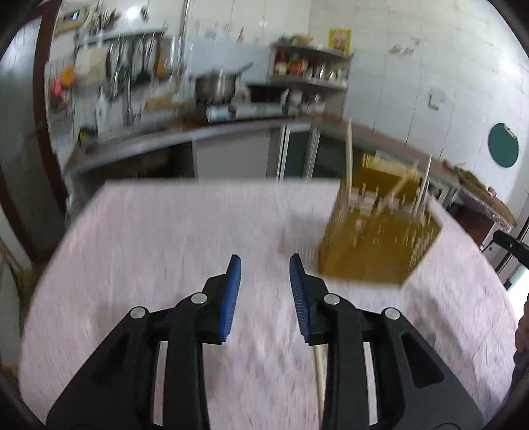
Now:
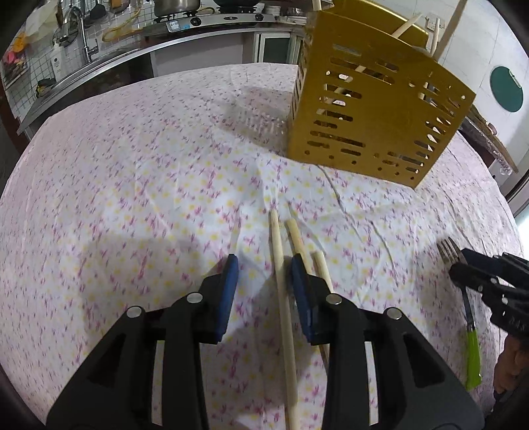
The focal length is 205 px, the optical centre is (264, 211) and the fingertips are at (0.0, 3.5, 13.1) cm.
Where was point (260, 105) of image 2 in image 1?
[300, 233]
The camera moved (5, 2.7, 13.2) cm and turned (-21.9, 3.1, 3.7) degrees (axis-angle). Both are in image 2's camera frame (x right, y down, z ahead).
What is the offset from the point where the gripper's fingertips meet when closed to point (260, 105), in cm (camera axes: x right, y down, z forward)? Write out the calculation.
Match in image 1: (300, 233)
Lens distortion: too large to triangulate
Estimated depth ≈ 22.7 cm
Right of the camera ≈ -0.4 cm
Down from the camera ≈ -12.9 cm
From the fingertips = (right, down, depth) − fingertips = (-0.4, -12.9, 22.7) − (0.0, 3.5, 13.1) = (-0.4, -16.4, 9.6) cm
Would closing now pinch that exact spot? no
